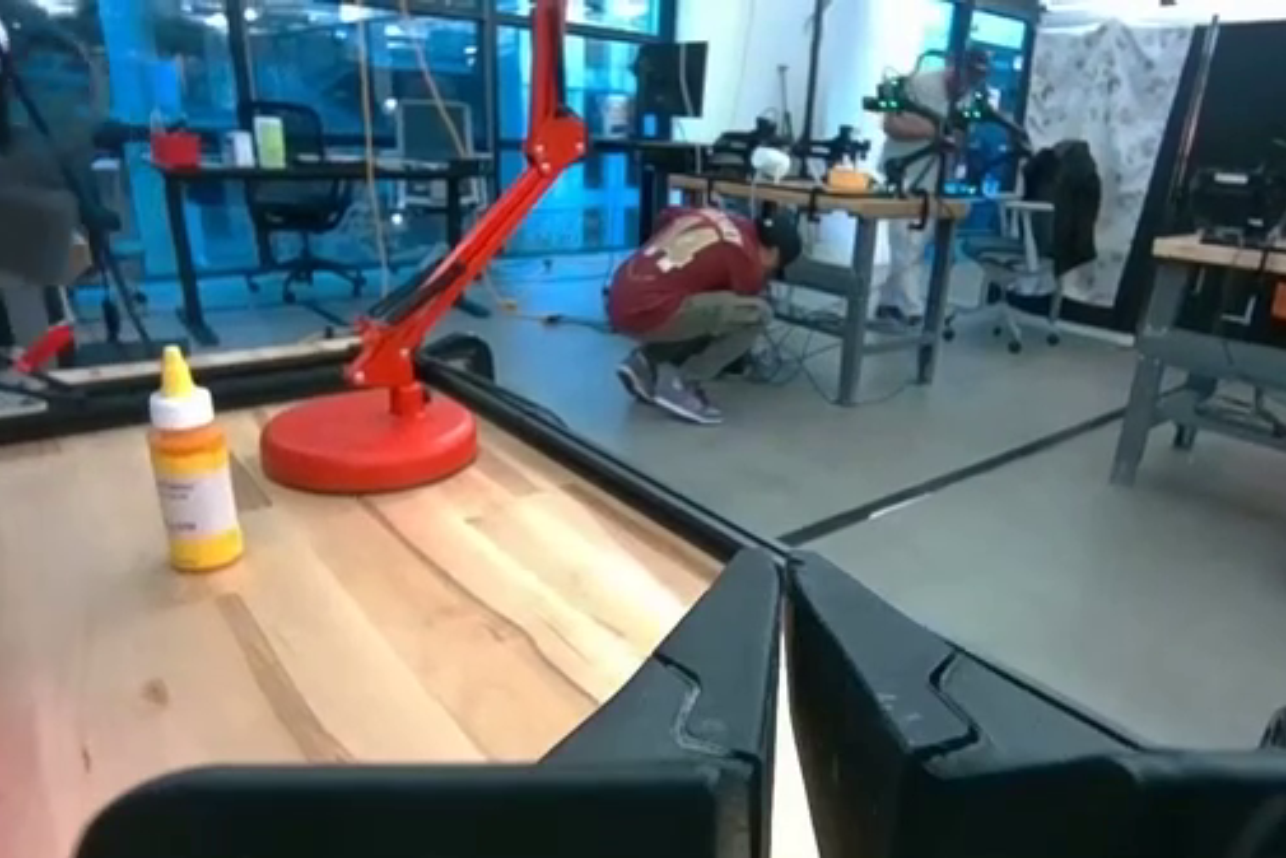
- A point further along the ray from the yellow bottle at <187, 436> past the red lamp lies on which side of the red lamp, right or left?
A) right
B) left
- A)
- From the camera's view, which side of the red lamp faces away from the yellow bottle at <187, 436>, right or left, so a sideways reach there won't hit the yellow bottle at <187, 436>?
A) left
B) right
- B)
